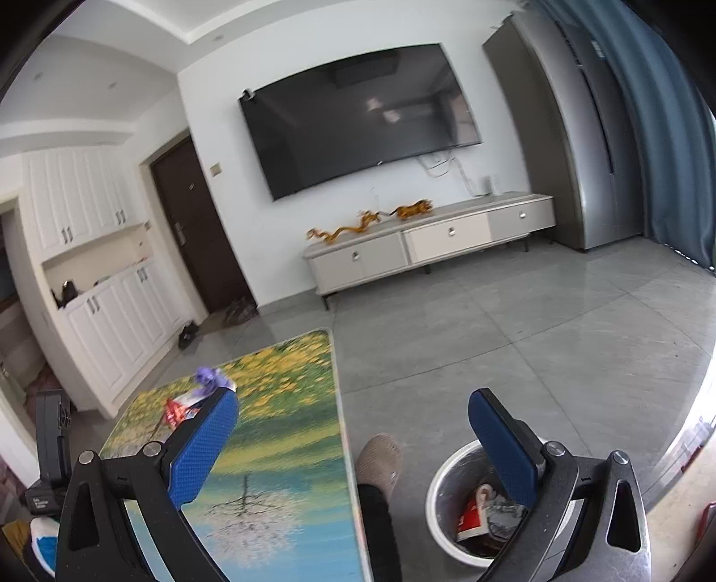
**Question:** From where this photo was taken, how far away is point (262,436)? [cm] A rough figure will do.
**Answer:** about 33 centimetres

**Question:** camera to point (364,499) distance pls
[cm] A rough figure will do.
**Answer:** about 50 centimetres

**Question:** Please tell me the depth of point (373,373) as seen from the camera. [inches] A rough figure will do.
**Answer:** about 44 inches

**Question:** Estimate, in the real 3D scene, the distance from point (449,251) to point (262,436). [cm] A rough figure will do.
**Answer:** about 164 centimetres

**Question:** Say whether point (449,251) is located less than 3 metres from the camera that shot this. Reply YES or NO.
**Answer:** YES

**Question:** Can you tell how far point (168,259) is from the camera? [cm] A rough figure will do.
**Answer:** about 242 centimetres

